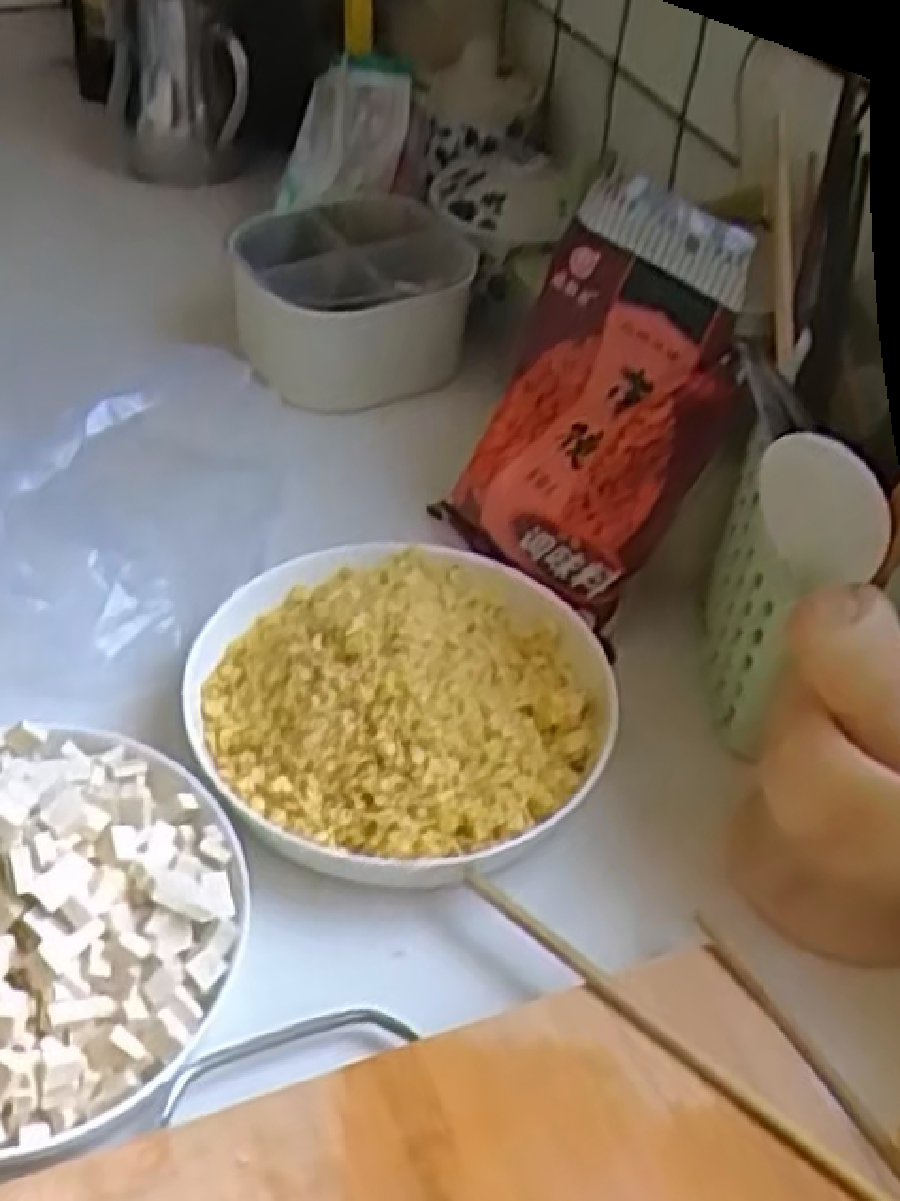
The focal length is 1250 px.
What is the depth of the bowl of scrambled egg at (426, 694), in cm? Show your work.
Edge pixels: (181, 714), (620, 714)
Physical size ~ 20.6 cm
Size in the image = 620 - 181 = 439 px
Distance = focal length * physical size / size in the image = 1250 * 20.6 / 439 = 58.7 cm
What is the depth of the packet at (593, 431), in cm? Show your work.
Edge pixels: (702, 207), (528, 574)
Physical size ~ 20.6 cm
Size in the image = sqrt((702 - 528)**2 + (574 - 207)**2) = 406 px
Distance = focal length * physical size / size in the image = 1250 * 20.6 / 406 = 63.4 cm
